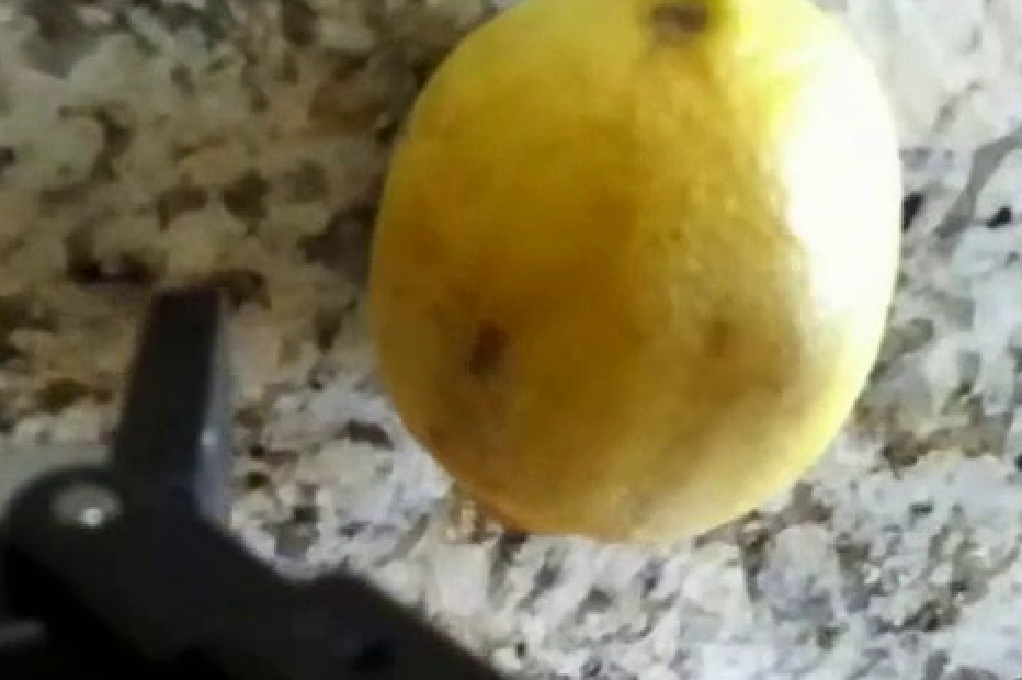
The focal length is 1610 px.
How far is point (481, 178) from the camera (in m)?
0.169
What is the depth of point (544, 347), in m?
0.166
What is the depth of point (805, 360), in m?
0.167
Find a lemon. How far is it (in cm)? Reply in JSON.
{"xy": [639, 251], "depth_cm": 16.2}
